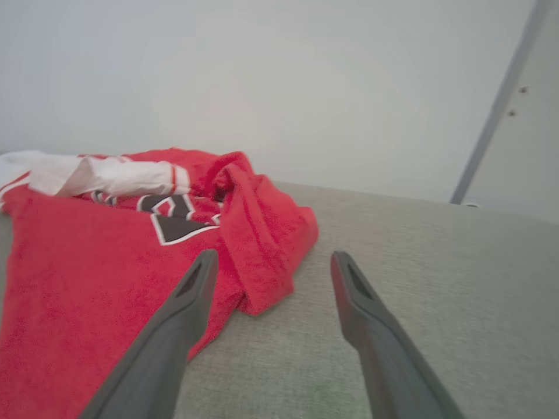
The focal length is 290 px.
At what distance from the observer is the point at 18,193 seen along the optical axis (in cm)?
25.2

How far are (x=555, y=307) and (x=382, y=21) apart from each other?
0.437 m

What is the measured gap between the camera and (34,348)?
5.60 inches

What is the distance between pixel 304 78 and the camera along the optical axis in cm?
49.9

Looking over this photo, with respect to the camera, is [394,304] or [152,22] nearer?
[394,304]

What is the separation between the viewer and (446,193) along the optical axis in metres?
0.582

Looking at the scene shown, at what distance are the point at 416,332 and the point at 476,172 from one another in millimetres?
509

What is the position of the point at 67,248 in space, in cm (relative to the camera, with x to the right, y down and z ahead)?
(-15.9, 2.9, 20.7)

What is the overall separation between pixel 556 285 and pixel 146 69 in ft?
2.016

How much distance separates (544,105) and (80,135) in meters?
0.857

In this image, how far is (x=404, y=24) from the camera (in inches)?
17.86

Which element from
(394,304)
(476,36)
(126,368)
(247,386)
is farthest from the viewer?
(476,36)

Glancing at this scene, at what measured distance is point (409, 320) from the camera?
0.180m

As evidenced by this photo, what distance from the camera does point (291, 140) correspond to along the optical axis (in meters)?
0.551

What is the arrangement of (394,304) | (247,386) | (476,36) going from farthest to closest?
(476,36)
(394,304)
(247,386)

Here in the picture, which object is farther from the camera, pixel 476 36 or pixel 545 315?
pixel 476 36

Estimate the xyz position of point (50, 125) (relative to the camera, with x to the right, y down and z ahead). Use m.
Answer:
(-0.460, -0.168, 0.568)

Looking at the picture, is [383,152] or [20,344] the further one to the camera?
[383,152]

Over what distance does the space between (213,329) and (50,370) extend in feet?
0.277

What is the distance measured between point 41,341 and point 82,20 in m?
0.539

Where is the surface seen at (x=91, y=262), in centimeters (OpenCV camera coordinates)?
(-13.5, 3.7, 19.8)

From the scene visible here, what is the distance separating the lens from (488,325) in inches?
7.14

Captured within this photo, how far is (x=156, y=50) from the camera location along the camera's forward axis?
0.492m
